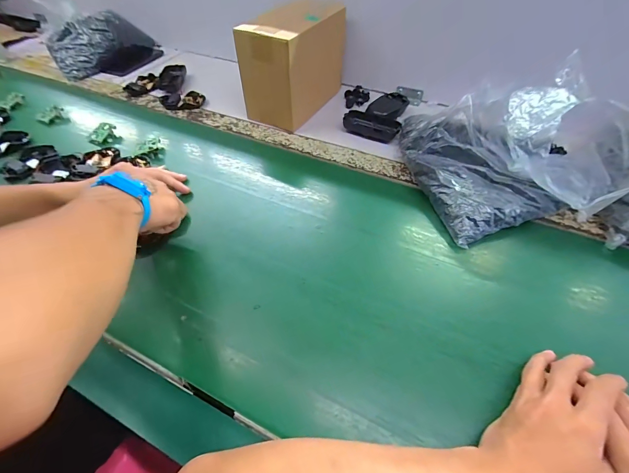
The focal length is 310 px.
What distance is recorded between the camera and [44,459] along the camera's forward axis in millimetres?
345

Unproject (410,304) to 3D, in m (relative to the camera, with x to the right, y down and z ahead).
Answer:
(0.118, 0.084, 0.378)

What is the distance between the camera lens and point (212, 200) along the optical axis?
1.656ft

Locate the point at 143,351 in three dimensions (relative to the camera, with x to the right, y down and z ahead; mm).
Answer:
(-193, 130, 346)

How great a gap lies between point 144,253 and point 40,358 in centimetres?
30.9

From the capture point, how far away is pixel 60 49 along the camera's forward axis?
77.5 centimetres

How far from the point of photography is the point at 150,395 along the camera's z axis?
12.34 inches

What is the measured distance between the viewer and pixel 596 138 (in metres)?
0.51

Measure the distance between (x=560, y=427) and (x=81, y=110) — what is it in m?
0.94

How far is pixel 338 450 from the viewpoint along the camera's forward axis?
0.24 metres

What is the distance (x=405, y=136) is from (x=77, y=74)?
83.5 centimetres

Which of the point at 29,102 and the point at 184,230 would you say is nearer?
the point at 184,230

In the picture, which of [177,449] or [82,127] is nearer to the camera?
[177,449]

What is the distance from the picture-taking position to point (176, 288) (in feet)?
1.31

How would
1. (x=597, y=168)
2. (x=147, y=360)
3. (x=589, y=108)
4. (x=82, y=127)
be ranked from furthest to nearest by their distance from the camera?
(x=82, y=127) > (x=589, y=108) > (x=597, y=168) > (x=147, y=360)

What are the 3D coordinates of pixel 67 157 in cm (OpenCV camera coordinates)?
(-45.4, -14.4, 56.2)

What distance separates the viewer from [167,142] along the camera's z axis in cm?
61.1

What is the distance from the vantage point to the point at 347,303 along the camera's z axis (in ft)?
1.25

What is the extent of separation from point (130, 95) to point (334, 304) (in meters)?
0.70

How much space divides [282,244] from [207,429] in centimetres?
23.6

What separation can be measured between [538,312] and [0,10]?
1.91m

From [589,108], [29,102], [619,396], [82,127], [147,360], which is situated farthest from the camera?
[29,102]
